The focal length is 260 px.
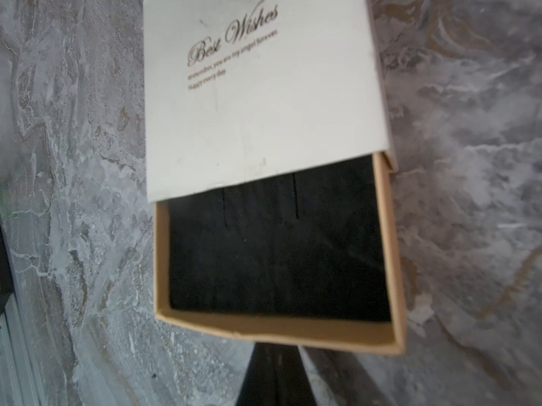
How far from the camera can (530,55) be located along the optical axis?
0.241ft

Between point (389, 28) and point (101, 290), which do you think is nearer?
point (389, 28)

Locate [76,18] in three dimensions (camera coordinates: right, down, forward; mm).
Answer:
(-178, -159, 231)

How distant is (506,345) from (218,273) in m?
0.093

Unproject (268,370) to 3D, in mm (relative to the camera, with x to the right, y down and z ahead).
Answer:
(-1, 43, 72)

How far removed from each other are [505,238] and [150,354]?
177 millimetres

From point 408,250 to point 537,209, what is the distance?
3.6cm

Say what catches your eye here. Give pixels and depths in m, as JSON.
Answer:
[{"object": "sleeve", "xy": [262, 85], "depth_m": 0.083}, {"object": "drawer", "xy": [279, 331], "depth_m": 0.078}]

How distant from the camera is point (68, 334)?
8.01 inches

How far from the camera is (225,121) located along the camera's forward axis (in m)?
0.090

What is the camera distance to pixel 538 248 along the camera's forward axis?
0.072 meters

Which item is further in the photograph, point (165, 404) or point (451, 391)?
point (165, 404)

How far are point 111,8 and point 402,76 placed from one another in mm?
231

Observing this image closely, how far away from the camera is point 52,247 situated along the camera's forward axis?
226mm

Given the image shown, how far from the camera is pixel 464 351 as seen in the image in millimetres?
80

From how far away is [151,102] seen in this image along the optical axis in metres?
0.110

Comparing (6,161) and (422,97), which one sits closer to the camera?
(422,97)

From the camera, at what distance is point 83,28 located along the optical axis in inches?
8.80
